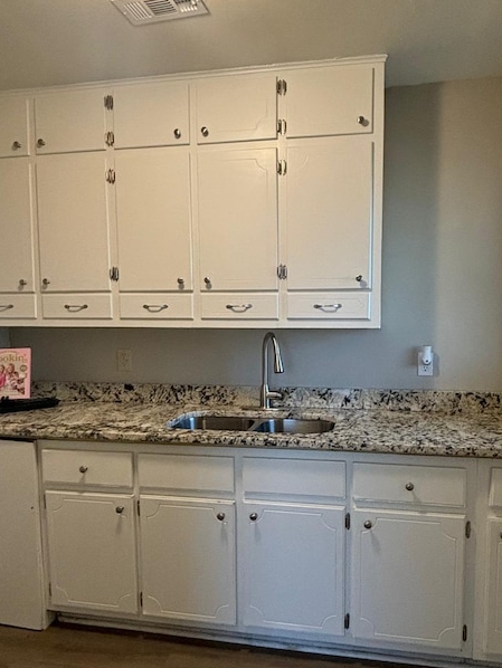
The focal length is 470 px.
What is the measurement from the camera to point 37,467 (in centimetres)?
209

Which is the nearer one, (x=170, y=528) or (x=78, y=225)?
(x=170, y=528)

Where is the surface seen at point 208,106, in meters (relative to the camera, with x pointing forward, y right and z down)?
(2.15, -0.18, -1.00)

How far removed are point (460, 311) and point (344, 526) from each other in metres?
1.16

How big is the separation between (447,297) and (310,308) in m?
0.71

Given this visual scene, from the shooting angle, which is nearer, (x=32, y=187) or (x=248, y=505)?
(x=248, y=505)

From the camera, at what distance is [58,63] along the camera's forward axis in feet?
7.00

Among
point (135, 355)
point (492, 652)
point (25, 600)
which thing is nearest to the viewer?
point (492, 652)

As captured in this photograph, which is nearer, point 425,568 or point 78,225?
point 425,568

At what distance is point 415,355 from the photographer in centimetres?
225

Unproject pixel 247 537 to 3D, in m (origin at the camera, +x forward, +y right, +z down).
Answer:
(1.87, -0.01, 0.83)

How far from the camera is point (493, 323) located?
217cm

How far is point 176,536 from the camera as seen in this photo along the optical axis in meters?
1.94

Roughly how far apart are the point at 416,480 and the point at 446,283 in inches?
39.6

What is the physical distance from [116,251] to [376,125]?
129 centimetres

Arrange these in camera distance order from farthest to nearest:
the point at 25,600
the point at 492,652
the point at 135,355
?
the point at 135,355
the point at 25,600
the point at 492,652

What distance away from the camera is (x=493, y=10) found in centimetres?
167

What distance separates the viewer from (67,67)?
7.12ft

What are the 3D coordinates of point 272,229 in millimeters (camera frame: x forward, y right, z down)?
(2095, 99, -457)

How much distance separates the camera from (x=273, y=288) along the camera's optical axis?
2108mm

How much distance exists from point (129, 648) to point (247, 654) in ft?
1.67

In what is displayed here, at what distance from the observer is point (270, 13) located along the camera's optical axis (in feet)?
5.73

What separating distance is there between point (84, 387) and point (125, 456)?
802 mm
